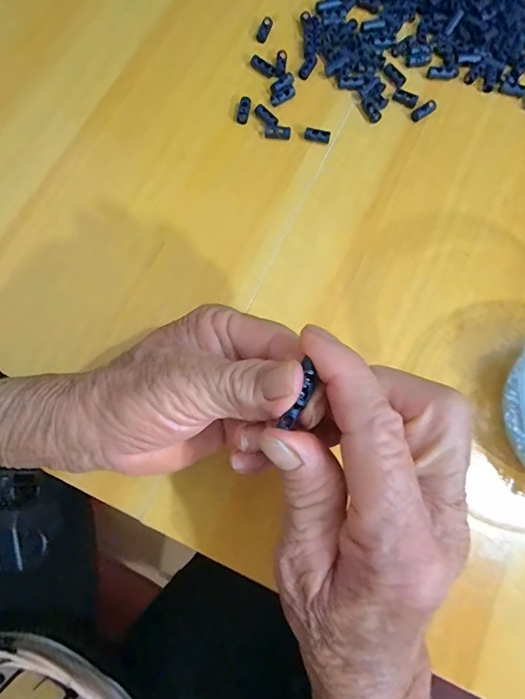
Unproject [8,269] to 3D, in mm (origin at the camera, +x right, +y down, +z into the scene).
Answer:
(-165, -52, 270)

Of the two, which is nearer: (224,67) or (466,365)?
(466,365)

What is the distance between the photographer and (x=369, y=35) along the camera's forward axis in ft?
1.048

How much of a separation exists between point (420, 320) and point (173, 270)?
161 millimetres

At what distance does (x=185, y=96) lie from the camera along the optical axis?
29.7cm

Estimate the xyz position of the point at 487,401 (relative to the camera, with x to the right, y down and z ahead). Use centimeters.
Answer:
(13.7, 3.2, 25.4)

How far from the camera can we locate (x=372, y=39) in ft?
1.044

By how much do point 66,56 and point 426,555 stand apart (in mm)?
384

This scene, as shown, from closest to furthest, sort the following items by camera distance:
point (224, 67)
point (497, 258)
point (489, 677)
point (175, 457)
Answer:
point (175, 457)
point (489, 677)
point (497, 258)
point (224, 67)

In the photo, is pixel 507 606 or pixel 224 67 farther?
pixel 224 67

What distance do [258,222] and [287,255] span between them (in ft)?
0.102

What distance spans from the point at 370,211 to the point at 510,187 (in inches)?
4.09

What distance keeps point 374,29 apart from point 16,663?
49.8 cm

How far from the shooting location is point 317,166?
29.4 centimetres

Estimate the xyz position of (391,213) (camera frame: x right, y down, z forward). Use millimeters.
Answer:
(88, -93, 285)

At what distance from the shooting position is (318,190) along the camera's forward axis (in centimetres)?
28.8

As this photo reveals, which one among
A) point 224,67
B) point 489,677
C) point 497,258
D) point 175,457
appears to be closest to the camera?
point 175,457

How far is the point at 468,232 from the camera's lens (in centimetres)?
28.3

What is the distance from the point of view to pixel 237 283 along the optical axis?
0.267 metres

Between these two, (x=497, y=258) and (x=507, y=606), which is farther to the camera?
(x=497, y=258)

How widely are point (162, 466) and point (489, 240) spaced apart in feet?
0.833

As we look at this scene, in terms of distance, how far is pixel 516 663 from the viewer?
223 millimetres

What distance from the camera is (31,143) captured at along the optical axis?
0.288m
